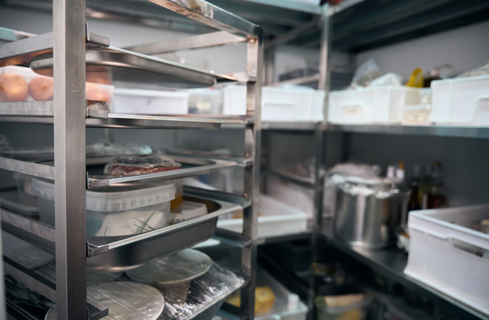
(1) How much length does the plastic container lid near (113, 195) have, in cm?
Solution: roughly 26.6 cm
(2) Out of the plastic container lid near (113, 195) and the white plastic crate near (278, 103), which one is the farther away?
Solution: the white plastic crate
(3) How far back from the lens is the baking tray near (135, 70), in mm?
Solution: roughly 785 mm
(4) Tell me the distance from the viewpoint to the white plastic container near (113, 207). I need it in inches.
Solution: roughly 29.5 in
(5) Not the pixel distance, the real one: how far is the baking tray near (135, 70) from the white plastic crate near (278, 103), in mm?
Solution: roughly 758 mm
